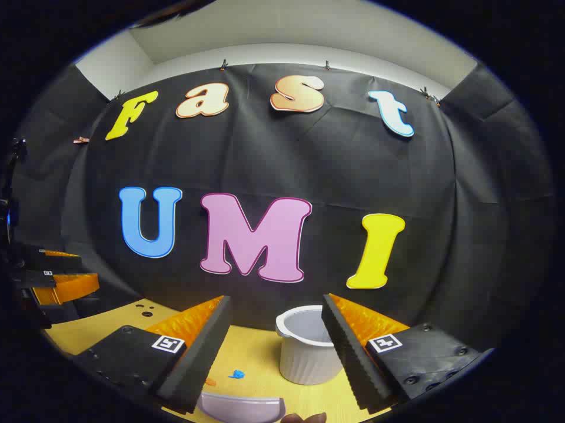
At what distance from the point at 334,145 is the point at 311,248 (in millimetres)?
344

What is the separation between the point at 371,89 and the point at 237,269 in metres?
0.847

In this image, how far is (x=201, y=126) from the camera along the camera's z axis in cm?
54.5

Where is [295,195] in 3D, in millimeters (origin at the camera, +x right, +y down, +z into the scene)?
(35, -51, 518)

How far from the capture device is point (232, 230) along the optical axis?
1.766 feet

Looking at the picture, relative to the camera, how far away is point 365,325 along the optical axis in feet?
0.284

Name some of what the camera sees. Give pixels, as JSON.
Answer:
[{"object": "pale lilac plastic dustpan", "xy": [242, 407]}, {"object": "white ribbed plastic garbage bin", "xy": [304, 352]}]

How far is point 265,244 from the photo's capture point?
1.745ft

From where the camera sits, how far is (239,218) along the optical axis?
534 millimetres

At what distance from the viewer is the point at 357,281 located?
0.508 m

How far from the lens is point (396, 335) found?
0.062 m

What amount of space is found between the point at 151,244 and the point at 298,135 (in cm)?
65.3

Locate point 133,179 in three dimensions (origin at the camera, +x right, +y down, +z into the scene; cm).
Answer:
(-56.2, -14.3, 53.8)

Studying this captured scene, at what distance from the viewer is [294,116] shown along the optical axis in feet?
1.670

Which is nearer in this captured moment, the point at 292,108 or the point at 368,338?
the point at 368,338

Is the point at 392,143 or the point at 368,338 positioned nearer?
the point at 368,338

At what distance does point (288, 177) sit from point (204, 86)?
1.824 ft
